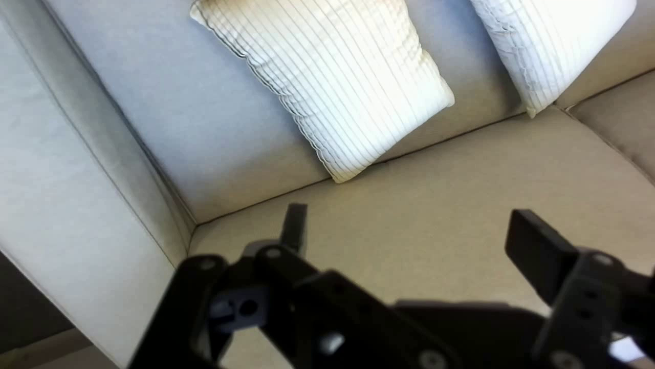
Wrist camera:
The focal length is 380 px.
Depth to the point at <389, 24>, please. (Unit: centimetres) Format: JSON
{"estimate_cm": 57.3}
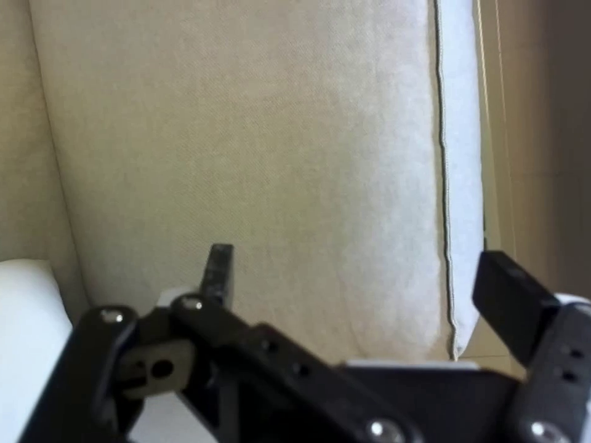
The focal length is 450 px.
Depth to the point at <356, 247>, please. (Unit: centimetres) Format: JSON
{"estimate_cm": 40.9}
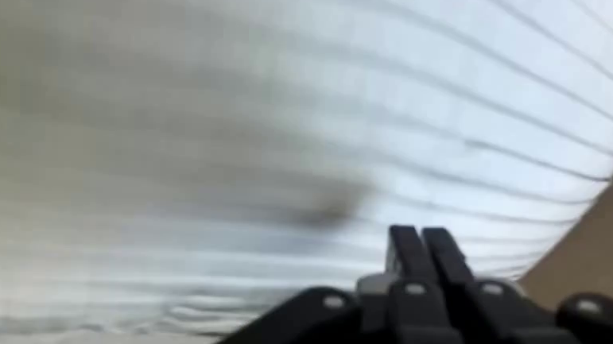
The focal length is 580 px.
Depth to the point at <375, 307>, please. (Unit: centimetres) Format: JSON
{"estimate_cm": 12.5}
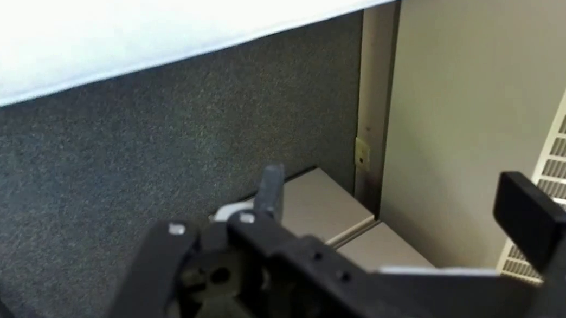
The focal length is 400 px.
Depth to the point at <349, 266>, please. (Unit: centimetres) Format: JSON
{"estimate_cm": 9.0}
